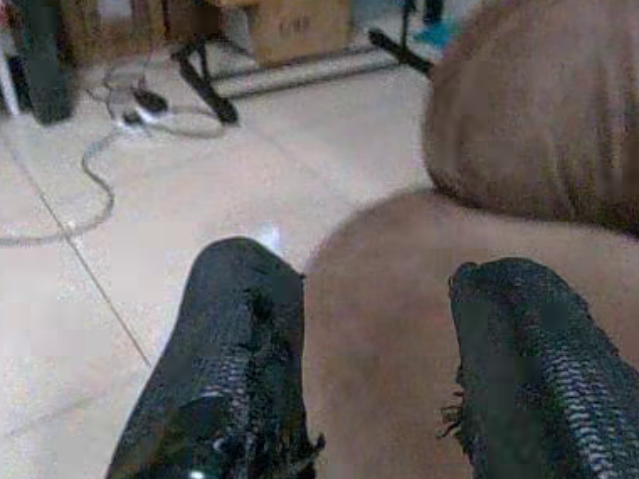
**Question:** Find the depth of the surface at (557, 69). Give it in cm. Digits only.
**Answer:** 75.0

**Question:** Depth reading at the surface at (542, 130) in cm? Digits only.
**Answer:** 77.4

**Question:** How far does the camera sit from the surface at (549, 135) in cm? Digits only.
**Answer:** 77.6

**Question:** Tell me how far into the scene the surface at (580, 257) sits, measured from the camera. Give it in cm. Digits only.
**Answer:** 75.3

